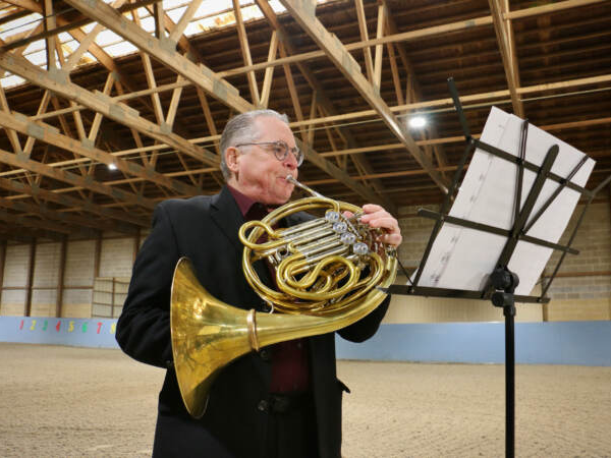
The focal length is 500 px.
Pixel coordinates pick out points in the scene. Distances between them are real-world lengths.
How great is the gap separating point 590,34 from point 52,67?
355 inches

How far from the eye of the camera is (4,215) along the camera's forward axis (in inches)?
703

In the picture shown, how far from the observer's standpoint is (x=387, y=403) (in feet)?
18.8

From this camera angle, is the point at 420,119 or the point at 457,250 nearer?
the point at 457,250

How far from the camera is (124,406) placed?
5.27 m

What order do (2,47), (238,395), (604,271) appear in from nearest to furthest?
(238,395)
(2,47)
(604,271)

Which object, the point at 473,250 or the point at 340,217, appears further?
the point at 473,250

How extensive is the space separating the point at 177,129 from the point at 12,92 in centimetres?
412

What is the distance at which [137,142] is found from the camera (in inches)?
484

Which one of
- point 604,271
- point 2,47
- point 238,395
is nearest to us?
point 238,395

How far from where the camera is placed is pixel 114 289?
20.8 m

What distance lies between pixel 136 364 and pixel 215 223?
10414 millimetres

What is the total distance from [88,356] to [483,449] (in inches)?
454

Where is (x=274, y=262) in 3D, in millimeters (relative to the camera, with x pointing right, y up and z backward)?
(-88, -94, -1410)

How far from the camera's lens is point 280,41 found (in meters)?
9.24

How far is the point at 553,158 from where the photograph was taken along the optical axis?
2074 mm

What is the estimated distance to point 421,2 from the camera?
8.66 meters

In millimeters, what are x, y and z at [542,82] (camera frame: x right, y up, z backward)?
(4858, 2998, -10246)

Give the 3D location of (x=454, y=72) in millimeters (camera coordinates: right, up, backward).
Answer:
(3040, 3185, -10163)

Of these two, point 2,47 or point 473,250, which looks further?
point 2,47

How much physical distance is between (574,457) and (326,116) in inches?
359

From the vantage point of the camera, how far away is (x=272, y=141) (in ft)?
5.15

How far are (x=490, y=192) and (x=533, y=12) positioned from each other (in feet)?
17.8
